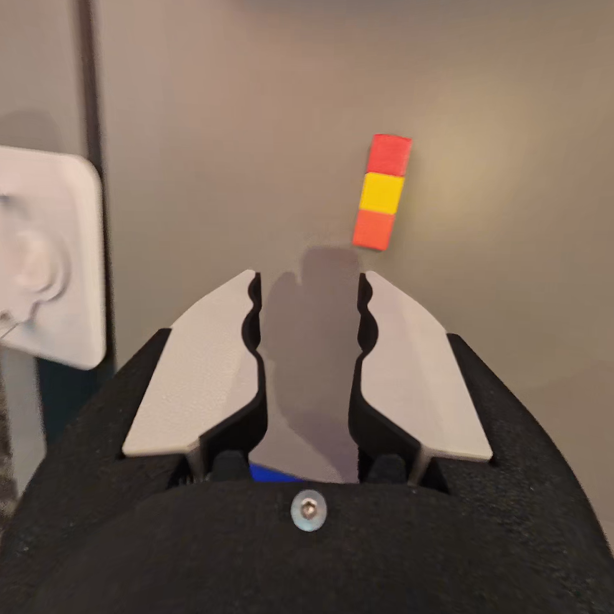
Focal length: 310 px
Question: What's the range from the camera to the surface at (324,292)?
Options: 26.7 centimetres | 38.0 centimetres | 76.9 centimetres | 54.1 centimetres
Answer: 26.7 centimetres

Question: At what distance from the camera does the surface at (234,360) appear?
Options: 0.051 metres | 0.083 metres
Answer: 0.083 metres

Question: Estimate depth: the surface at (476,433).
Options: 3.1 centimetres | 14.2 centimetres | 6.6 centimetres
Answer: 6.6 centimetres

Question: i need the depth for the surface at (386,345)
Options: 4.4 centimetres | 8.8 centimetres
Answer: 8.8 centimetres

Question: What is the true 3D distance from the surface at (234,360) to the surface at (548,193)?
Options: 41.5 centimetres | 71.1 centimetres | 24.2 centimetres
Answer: 24.2 centimetres

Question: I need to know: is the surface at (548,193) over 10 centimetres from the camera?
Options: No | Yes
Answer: Yes

